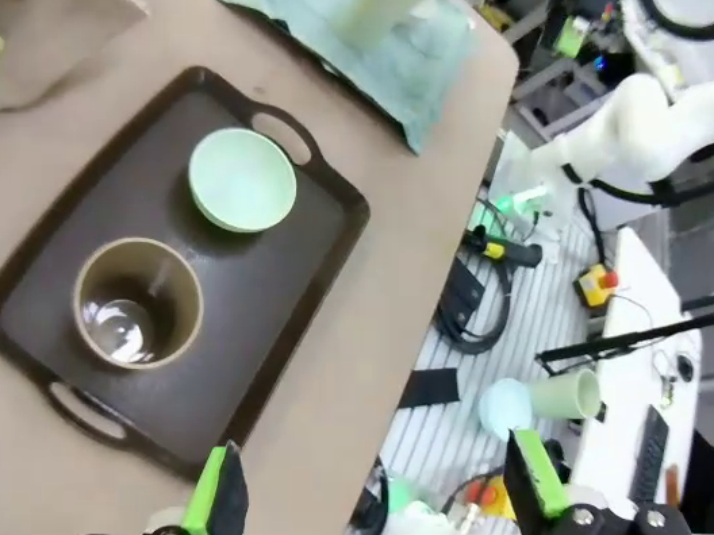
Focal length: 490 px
Prompt: The point at column 423, row 114 — depth? (Unit: cm) Digits only.
Response: 71.7

Prompt: The point at column 630, row 360 — depth? (Unit: cm) Digits only.
Response: 105.9

Prompt: The point at column 158, row 85 — depth? (Unit: cm) Digits only.
Response: 51.7

Prompt: The point at column 304, row 45 — depth? (Unit: cm) Digits only.
Response: 61.7

Prompt: The point at column 641, row 116 — depth? (Unit: cm) Digits only.
Response: 73.7

